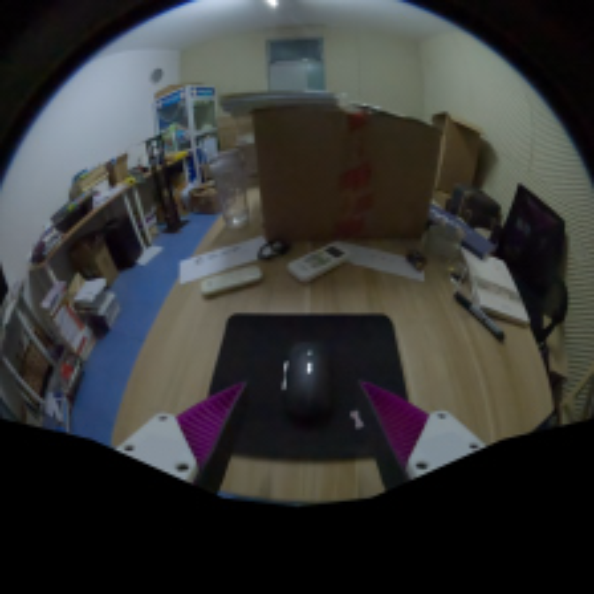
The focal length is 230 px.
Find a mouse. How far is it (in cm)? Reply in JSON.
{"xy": [308, 393], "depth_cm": 23.1}
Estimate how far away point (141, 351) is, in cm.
31.6
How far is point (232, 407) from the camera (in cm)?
11.8
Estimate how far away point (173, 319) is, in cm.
36.8
